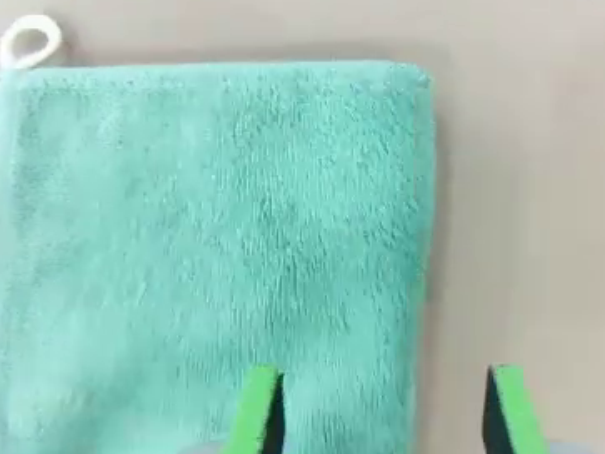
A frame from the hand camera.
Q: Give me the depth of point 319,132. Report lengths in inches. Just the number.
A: 7.2
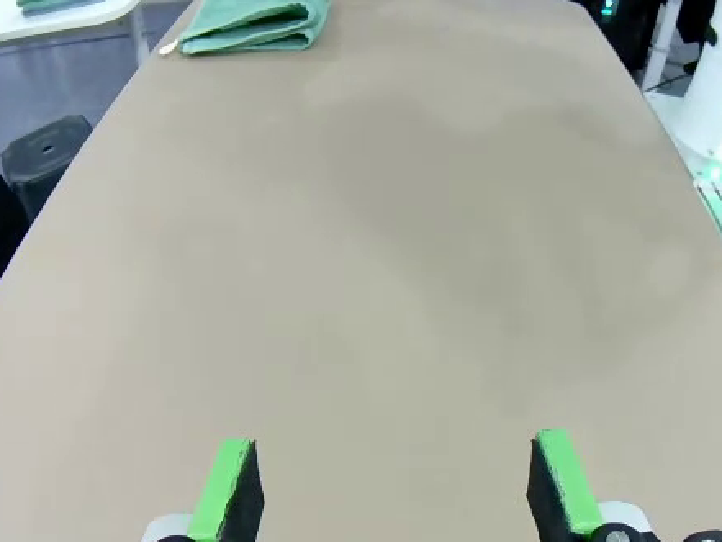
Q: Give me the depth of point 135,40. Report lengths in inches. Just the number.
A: 44.9
